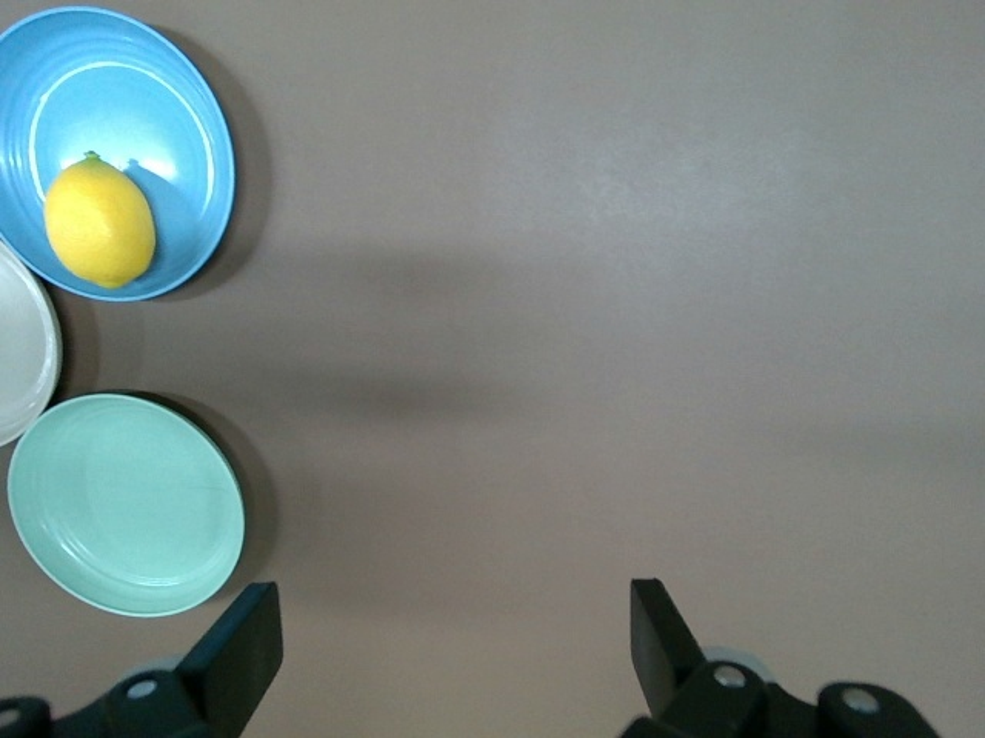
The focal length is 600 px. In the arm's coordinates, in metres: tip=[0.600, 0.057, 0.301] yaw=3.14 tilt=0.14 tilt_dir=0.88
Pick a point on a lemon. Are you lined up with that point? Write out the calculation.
Lemon: at (97, 214)
Where the gripper would land: (511, 363)
Gap right in the picture ~ -0.271 m
Gap up in the picture ~ 0.113 m
Picture right, in the arm's axes = (cos(yaw), sin(yaw)) = (cos(3.14), sin(3.14)) = (-1.000, 0.002)
Picture up, in the arm's axes = (-sin(yaw), cos(yaw)) = (-0.002, -1.000)
Move = gap right * picture right + gap up * picture up = -0.271 * (-1.000, 0.002) + 0.113 * (-0.002, -1.000) = (0.271, -0.114) m
New position = tip + move = (0.600, 0.057) + (0.271, -0.114) = (0.871, -0.057) m
Distance to move = sqrt(0.271**2 + (-0.114)**2) = 0.294 m
Lined up (within 0.02 m)? 0.294 >= 0.02, so no
